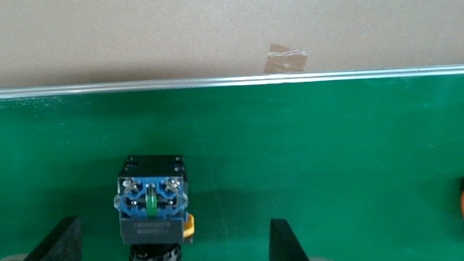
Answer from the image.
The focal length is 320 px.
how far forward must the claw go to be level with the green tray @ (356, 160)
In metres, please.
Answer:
About 0.024 meters.
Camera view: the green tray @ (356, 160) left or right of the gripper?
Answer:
Right.
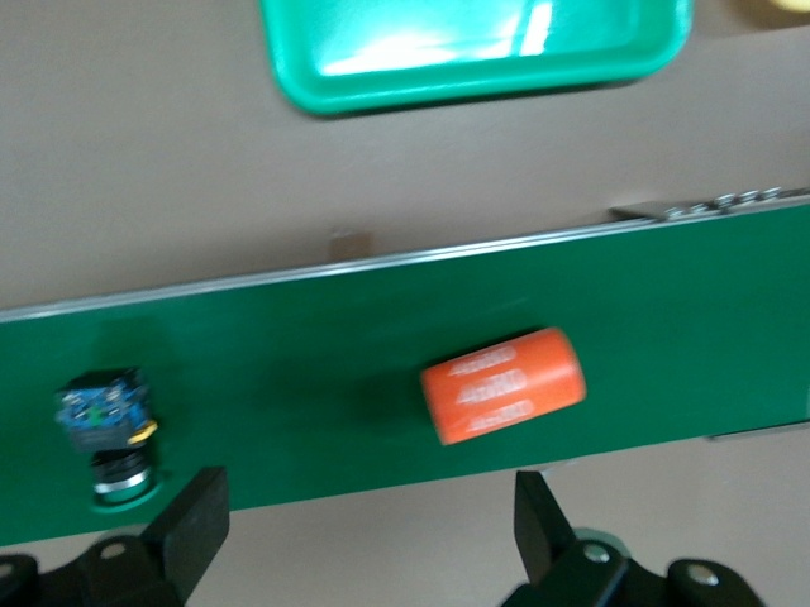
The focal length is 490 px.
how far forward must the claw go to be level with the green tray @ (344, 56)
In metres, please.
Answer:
About 0.167 meters.
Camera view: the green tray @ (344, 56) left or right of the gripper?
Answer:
Left.
